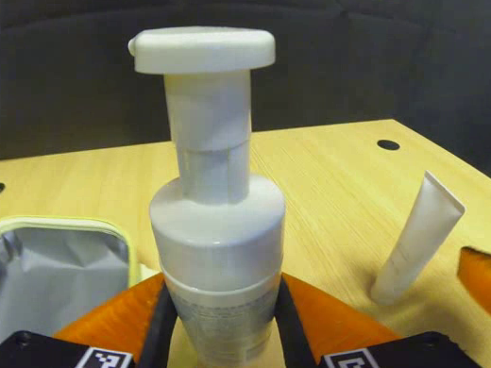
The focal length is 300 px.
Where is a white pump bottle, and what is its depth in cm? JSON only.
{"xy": [216, 209], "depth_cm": 9.0}
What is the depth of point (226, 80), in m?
0.07
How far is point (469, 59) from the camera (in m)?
0.69
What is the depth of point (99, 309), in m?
0.10
